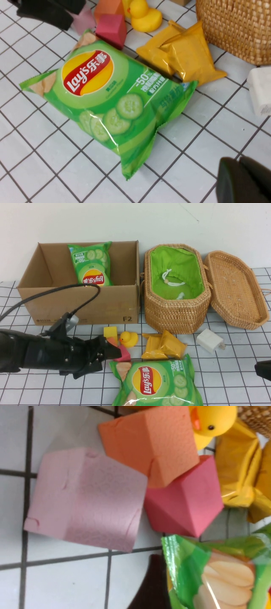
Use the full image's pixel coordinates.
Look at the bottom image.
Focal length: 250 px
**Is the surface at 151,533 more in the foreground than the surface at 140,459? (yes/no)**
no

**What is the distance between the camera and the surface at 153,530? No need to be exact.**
0.18 m

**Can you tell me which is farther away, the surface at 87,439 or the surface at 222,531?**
the surface at 222,531

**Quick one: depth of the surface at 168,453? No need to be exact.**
0.12 m

